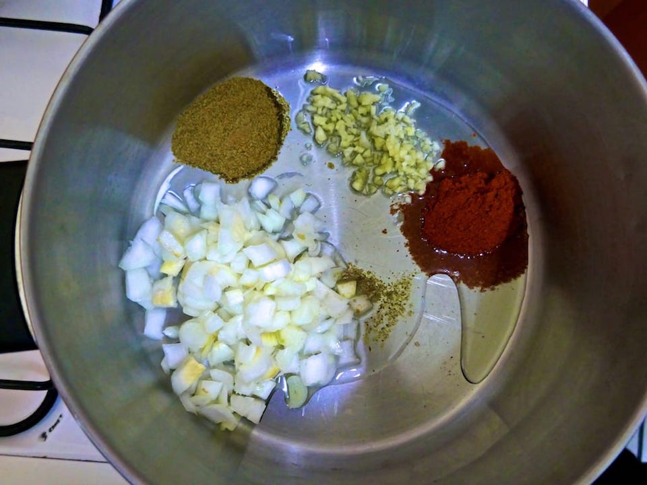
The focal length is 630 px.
The actual distance between the yellow-green spice powder @ (232, 128) and the pile of red spice @ (468, 219) is close to 0.11 m.
The pile of red spice @ (468, 219) is approximately 0.06 m in width.
The scene depth at the chopped white onion @ (241, 298) is 0.27 m.
